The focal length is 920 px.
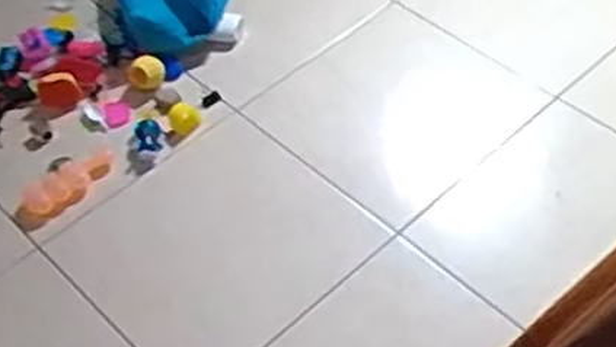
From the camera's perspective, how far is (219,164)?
1.647 meters

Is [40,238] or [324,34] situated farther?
[324,34]

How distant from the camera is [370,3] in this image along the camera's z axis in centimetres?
191.7

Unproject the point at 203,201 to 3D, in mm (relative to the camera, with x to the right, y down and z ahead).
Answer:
(-176, 48, 1594)

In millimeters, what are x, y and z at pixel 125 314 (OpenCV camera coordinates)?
(-279, 217, 1465)

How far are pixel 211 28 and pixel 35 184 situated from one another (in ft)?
1.471

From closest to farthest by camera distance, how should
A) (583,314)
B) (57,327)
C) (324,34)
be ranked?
1. (583,314)
2. (57,327)
3. (324,34)

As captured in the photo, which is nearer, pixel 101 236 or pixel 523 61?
pixel 101 236

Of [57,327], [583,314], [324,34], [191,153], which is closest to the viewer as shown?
[583,314]

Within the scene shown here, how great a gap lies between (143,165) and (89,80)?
0.245 m

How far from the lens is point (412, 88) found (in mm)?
1913

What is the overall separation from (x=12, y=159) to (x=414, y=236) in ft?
2.469

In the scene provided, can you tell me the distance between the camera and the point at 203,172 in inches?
64.25

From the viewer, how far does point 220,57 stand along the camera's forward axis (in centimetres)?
184.3

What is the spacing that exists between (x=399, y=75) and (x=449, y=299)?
63.4 centimetres

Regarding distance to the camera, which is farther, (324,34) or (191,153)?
(324,34)

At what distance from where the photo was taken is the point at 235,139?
1696 millimetres

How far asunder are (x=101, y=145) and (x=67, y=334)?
1.259 ft

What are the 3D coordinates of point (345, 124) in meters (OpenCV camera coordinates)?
(0.078, -0.100, 1.884)

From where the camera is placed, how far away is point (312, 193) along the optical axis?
158.7 cm

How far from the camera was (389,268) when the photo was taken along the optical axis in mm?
1444

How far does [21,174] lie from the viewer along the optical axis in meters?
1.688

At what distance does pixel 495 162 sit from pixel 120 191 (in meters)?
0.649
